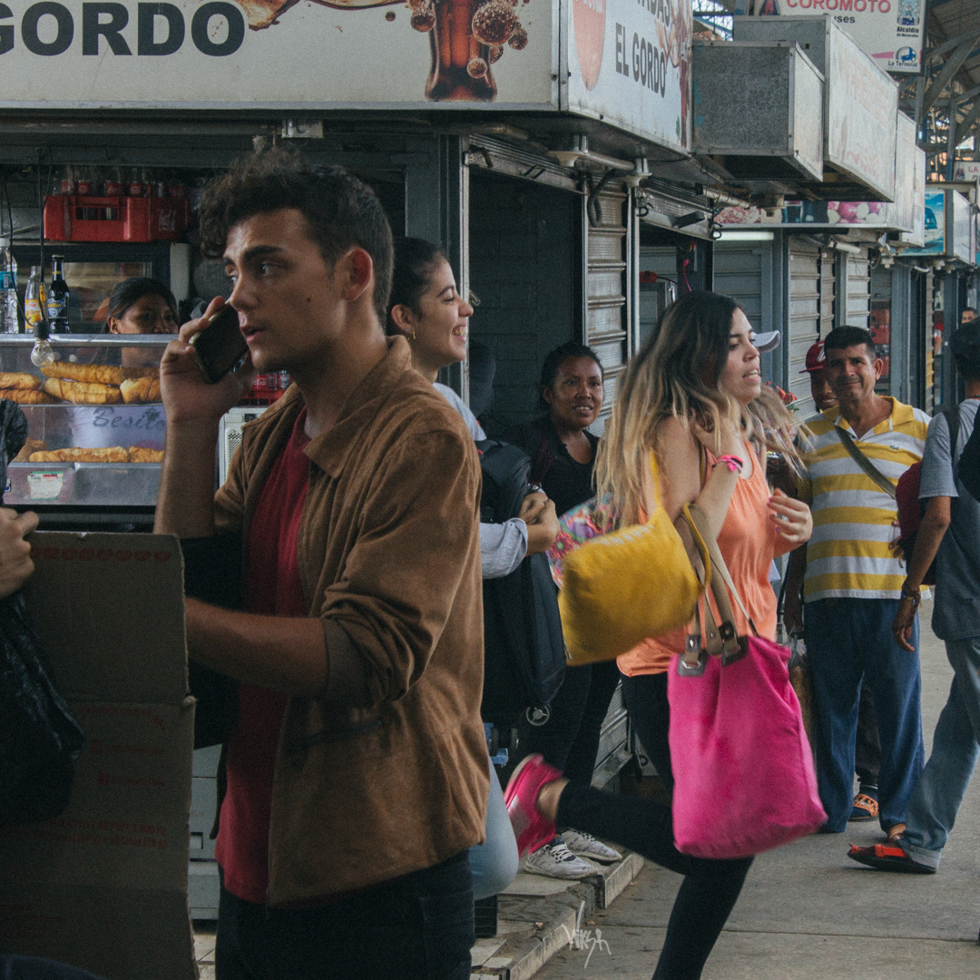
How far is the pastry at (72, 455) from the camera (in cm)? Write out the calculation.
Endpoints: (30, 454), (128, 454)
Actual span ≈ 31.2 cm
Apparent span = 128 - 30 = 98 px
Focal length ≈ 1380 px
Depth = focal length * actual span / apparent span = 1380 * 31.2 / 98 = 439.3 cm
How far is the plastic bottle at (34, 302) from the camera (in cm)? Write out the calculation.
Endpoints: (32, 265), (34, 331)
Actual span ≈ 24.2 cm
Apparent span = sqrt((34 - 32)^2 + (331 - 265)^2) = 66 px
Depth = focal length * actual span / apparent span = 1380 * 24.2 / 66 = 506.0 cm
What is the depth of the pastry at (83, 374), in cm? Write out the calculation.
Endpoints: (40, 369), (126, 376)
Actual span ≈ 27.1 cm
Apparent span = sqrt((126 - 40)^2 + (376 - 369)^2) = 86 px
Depth = focal length * actual span / apparent span = 1380 * 27.1 / 86 = 434.9 cm
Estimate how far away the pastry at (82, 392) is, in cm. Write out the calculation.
Endpoints: (42, 388), (121, 397)
Actual span ≈ 25.2 cm
Apparent span = sqrt((121 - 42)^2 + (397 - 388)^2) = 80 px
Depth = focal length * actual span / apparent span = 1380 * 25.2 / 80 = 434.7 cm
